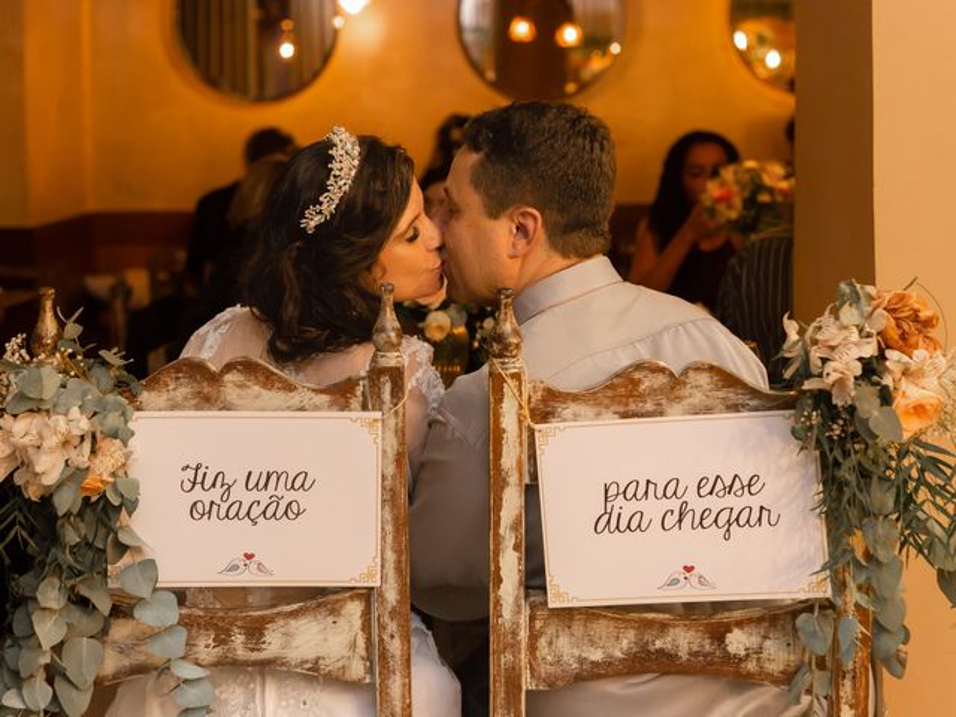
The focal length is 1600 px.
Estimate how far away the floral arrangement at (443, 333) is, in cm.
371.9
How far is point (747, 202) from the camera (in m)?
5.92
